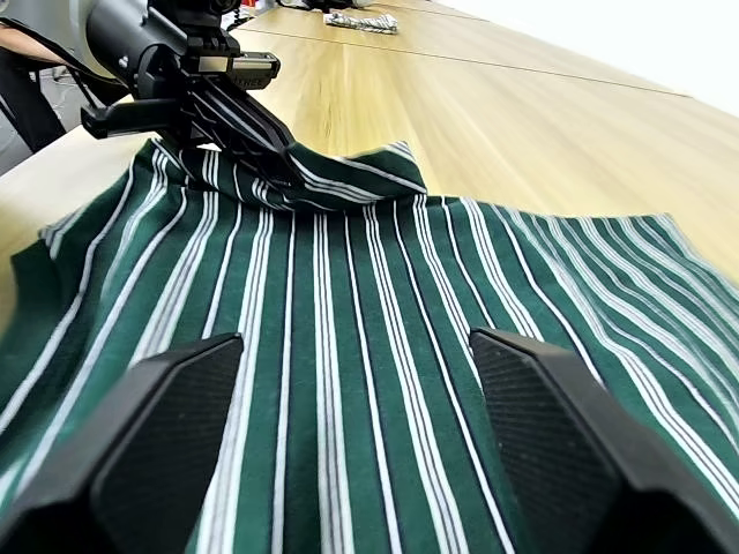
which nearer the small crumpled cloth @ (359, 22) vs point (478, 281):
point (478, 281)
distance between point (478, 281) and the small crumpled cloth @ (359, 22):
77.0 centimeters
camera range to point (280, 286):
18.5 centimeters
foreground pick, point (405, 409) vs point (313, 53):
point (405, 409)
